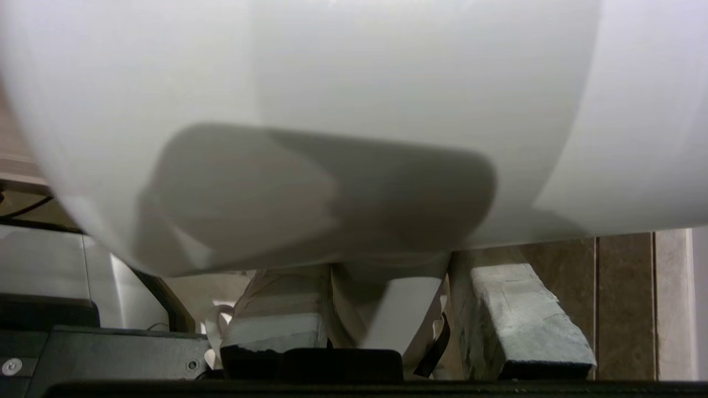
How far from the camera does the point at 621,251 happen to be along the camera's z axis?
0.380 m

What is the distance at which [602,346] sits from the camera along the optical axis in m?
0.381

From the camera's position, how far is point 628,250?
37.5 centimetres

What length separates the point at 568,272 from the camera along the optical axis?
0.437m

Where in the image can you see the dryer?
(354, 110)

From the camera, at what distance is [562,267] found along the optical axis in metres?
0.448
